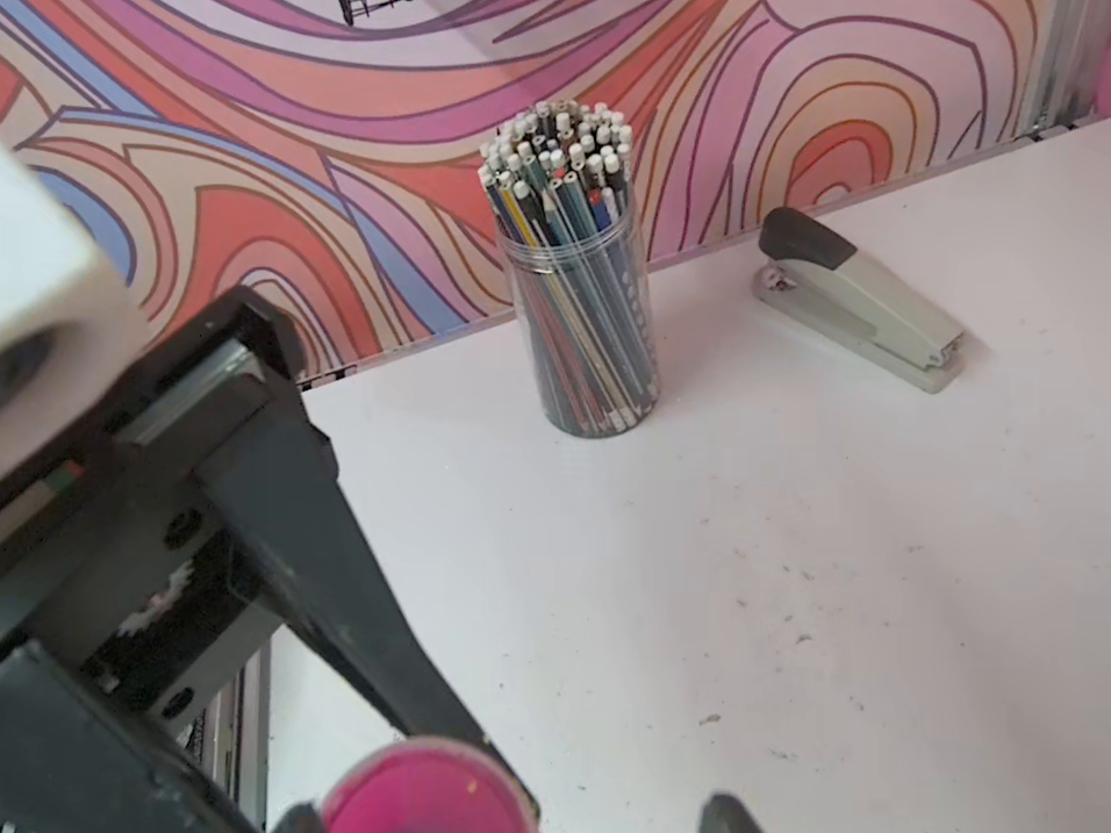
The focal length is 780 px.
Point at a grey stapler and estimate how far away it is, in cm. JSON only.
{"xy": [823, 284], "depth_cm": 52.3}
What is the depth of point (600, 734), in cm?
39.8
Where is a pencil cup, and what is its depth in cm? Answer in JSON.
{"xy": [574, 288], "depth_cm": 44.8}
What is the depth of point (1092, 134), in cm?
61.5
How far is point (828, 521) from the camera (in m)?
0.45
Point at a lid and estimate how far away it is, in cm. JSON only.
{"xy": [428, 820], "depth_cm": 10.4}
